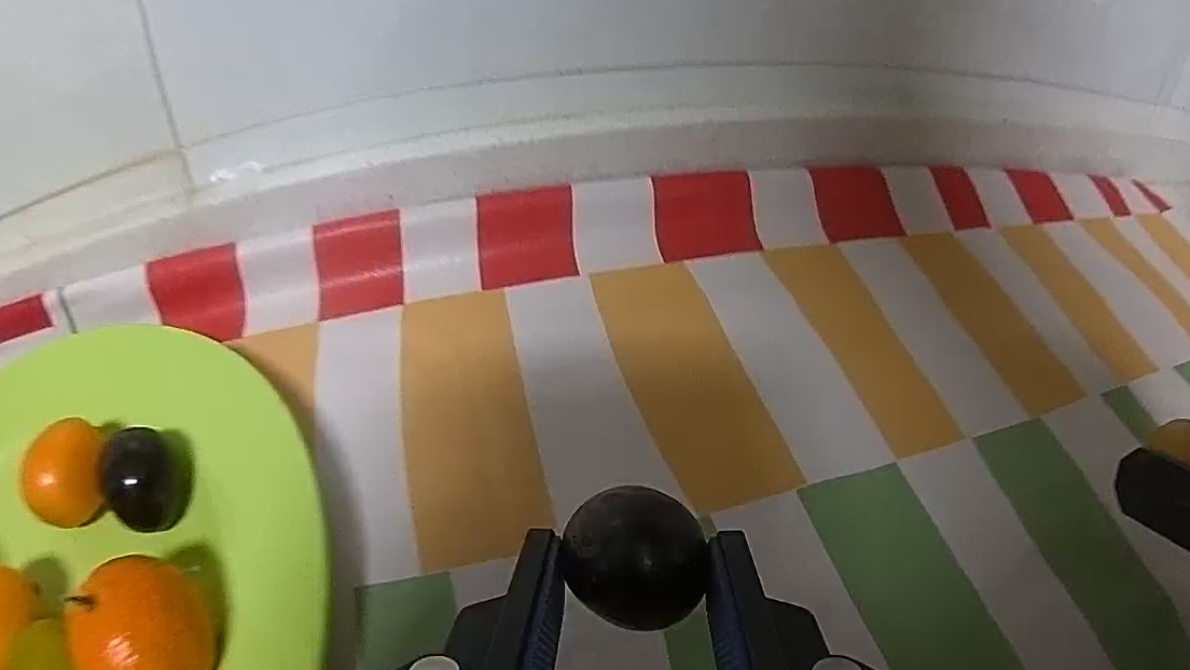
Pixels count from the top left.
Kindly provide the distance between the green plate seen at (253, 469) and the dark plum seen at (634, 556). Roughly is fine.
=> Around 5 inches
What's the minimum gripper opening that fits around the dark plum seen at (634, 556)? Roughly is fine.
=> Around 1 inch
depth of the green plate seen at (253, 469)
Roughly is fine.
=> Around 6 inches
